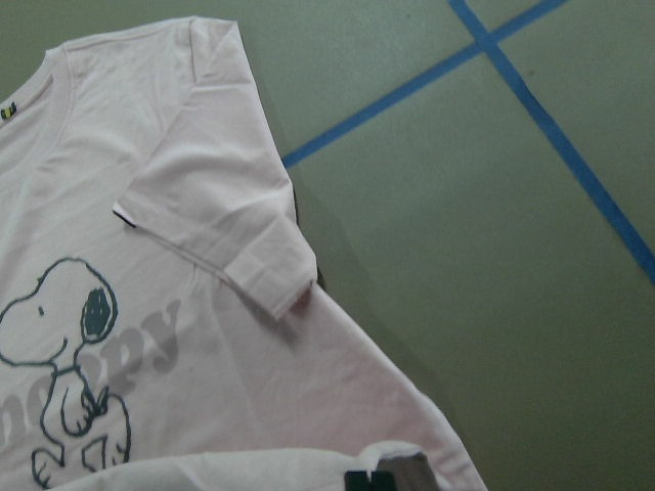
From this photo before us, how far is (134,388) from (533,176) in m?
0.307

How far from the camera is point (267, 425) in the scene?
12.02 inches

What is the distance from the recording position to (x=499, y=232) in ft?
0.980

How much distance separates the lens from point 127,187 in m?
0.374

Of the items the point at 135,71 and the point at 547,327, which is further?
the point at 135,71

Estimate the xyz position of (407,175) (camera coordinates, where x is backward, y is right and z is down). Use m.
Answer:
(-0.324, 0.054, -0.047)

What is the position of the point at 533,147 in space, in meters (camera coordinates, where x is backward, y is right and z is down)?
(-0.306, 0.132, -0.062)

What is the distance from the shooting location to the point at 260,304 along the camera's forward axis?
31.8 cm

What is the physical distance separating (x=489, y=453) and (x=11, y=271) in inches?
15.22

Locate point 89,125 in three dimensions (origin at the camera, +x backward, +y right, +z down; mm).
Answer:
(-406, -205, -102)

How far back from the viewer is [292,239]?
320 millimetres

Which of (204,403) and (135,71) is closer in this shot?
(204,403)

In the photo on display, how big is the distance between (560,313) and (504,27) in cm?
20.0

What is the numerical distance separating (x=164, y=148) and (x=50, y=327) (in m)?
0.165

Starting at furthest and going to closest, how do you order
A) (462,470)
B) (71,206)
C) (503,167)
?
(71,206) > (503,167) > (462,470)

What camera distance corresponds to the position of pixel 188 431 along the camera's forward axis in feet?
1.036

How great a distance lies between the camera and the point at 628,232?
0.279 m

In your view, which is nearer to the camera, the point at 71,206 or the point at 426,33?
the point at 426,33

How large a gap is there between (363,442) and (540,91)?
0.831ft

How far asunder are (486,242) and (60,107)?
37.7 cm

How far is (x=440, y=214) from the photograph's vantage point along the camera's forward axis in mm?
312

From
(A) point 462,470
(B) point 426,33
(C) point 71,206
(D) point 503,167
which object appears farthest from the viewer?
(C) point 71,206

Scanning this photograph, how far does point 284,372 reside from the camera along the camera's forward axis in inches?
12.23
